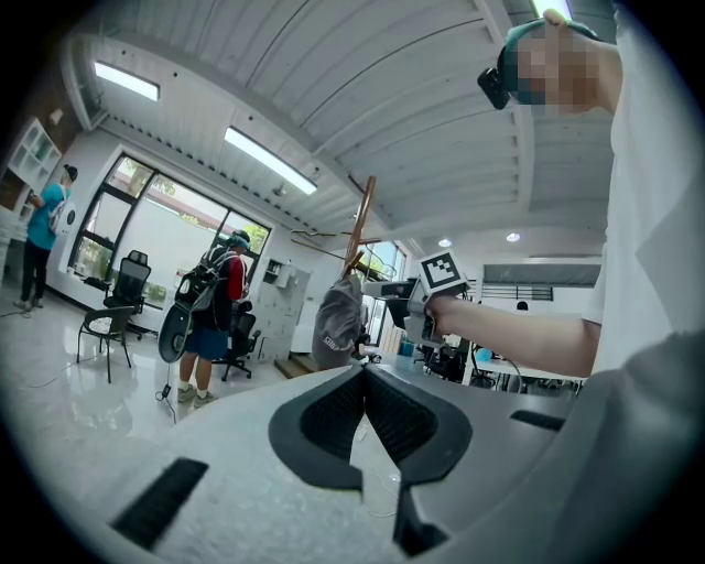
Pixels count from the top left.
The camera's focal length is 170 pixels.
Input: How far is the surface at (x=232, y=175) to the surface at (x=383, y=251)?
Output: approx. 4.70 metres
Input: How far is the surface at (x=497, y=191) to the surface at (x=219, y=235)?
Output: approx. 4.42 metres
Input: How far is the surface at (x=461, y=141) to the surface at (x=386, y=223)?
Output: approx. 1.54 metres
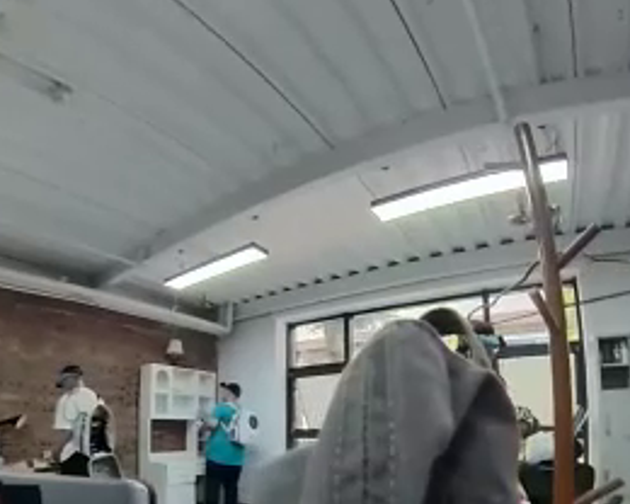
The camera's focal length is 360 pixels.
Input: How far is the surface at (x=626, y=449) to the surface at (x=323, y=158)?
Output: approx. 2.93 metres
Input: How far is the surface at (x=590, y=207) to the surface at (x=517, y=231)?
Output: approx. 0.68 metres
Input: How far is the surface at (x=563, y=497) to the surface at (x=76, y=185)?
Output: approx. 3.18 metres
